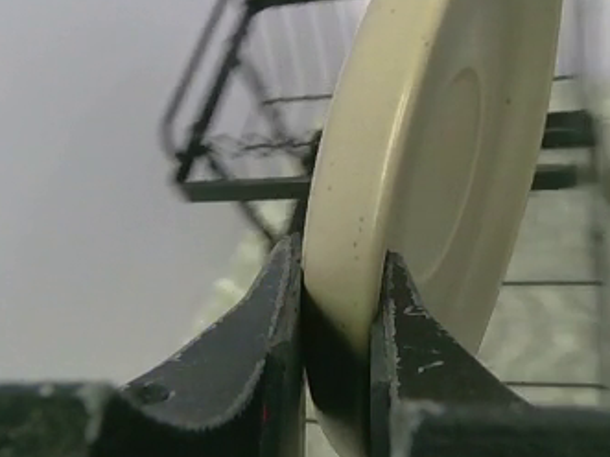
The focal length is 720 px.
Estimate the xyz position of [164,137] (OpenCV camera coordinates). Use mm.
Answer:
(-124, -82, 659)

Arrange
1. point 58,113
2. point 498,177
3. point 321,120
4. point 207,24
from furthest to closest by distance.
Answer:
point 321,120 > point 207,24 > point 58,113 > point 498,177

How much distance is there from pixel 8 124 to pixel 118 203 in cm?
12.4

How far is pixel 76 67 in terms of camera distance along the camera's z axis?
570 millimetres

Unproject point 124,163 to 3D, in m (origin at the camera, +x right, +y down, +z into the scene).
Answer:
(-0.152, -0.056, 0.627)

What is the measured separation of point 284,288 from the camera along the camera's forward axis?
115mm

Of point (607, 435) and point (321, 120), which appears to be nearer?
point (607, 435)

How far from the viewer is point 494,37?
190 mm

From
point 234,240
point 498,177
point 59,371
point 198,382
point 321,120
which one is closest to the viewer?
point 198,382

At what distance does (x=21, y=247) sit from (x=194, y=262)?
0.193 metres

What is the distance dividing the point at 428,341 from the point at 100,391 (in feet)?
0.214

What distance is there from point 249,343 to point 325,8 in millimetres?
777

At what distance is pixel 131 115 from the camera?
0.625 metres

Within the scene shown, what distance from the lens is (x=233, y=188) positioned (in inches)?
18.35

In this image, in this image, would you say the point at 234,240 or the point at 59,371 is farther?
the point at 234,240

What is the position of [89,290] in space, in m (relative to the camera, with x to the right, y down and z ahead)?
(-0.177, 0.050, 0.624)

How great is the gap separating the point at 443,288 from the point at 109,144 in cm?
46.3

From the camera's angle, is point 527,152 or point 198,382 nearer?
point 198,382

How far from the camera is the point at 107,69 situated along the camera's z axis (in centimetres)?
59.5

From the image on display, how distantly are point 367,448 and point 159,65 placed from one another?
0.638m

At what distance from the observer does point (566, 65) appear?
0.756 m

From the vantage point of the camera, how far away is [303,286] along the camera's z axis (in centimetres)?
12.0

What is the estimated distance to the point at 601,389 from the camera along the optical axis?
1.798ft
